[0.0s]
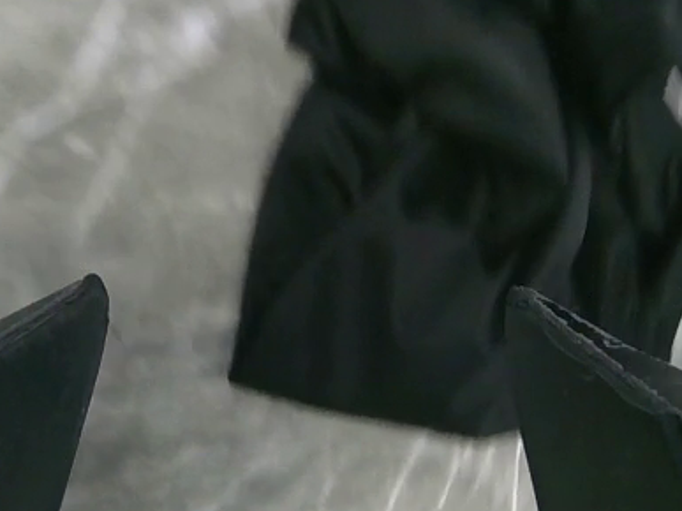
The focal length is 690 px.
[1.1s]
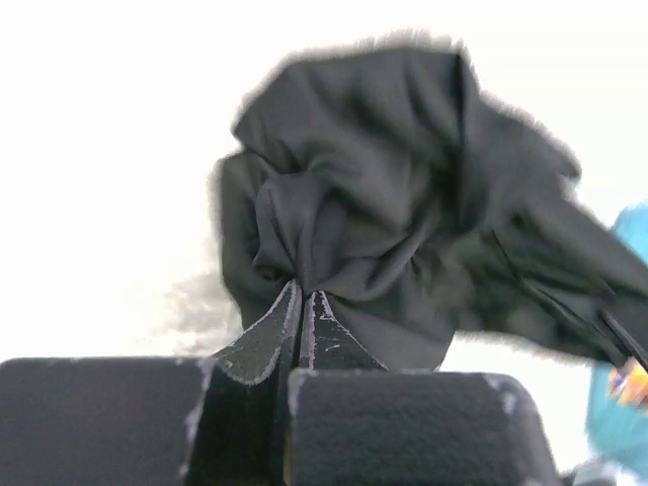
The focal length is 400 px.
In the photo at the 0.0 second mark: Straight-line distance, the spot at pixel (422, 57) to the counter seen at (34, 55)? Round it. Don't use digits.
Thirteen centimetres.
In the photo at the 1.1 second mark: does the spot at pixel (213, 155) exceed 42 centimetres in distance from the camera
No.
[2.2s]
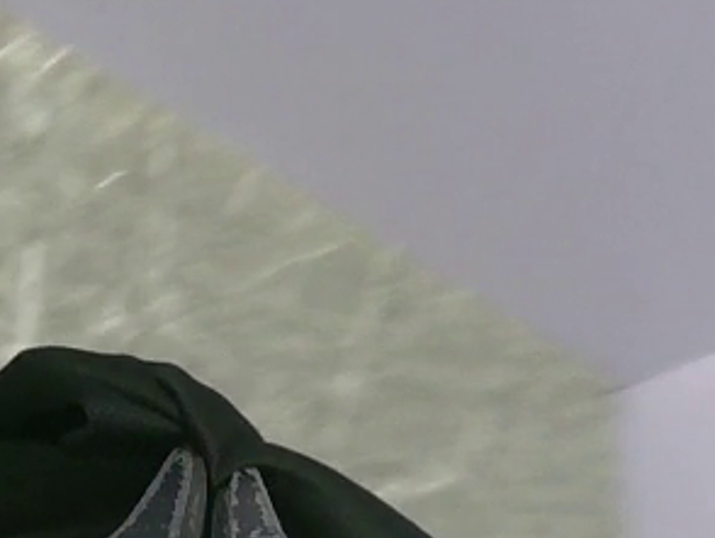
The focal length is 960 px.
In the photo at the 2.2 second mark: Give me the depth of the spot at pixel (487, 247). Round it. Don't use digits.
Eighty-seven centimetres.
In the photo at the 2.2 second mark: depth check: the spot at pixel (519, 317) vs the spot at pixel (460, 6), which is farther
The spot at pixel (519, 317).
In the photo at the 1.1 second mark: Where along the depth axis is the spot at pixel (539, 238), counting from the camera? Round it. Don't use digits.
Twenty-three centimetres.
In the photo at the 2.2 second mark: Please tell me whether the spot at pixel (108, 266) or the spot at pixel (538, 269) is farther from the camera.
The spot at pixel (538, 269).
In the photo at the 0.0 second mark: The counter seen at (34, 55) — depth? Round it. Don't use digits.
Twenty centimetres.
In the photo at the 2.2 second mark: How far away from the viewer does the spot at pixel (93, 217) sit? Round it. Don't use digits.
Sixty-three centimetres.
